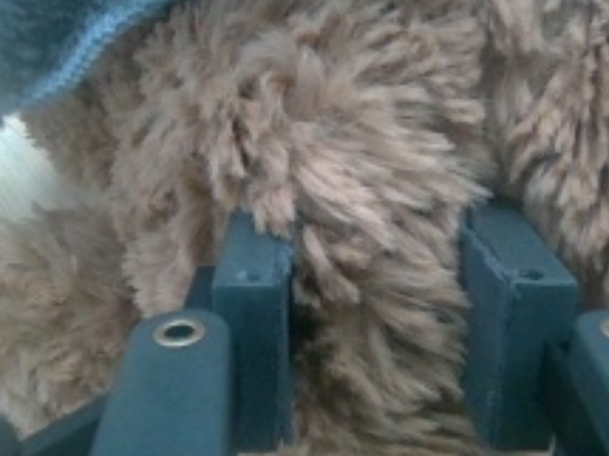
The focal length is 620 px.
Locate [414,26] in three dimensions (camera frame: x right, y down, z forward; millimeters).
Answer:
(16, -29, 86)

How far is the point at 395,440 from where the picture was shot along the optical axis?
9.2 cm

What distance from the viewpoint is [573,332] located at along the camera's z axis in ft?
0.23

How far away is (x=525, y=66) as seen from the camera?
0.281 feet

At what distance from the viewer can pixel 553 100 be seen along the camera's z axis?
85mm

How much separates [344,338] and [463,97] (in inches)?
1.52

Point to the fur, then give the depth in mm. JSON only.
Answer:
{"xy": [380, 284], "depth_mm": 86}

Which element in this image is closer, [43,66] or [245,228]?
[245,228]

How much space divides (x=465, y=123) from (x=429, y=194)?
0.039ft

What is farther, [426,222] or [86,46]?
[86,46]

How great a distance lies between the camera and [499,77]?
0.09 m

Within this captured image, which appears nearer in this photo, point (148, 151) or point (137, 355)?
point (137, 355)

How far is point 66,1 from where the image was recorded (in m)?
0.14

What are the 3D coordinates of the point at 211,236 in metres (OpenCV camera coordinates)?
(-0.015, 0.001, 0.098)

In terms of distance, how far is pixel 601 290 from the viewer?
87mm

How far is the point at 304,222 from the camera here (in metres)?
0.09

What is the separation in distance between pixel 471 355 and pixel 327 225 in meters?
0.03

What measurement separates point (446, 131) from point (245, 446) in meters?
0.05
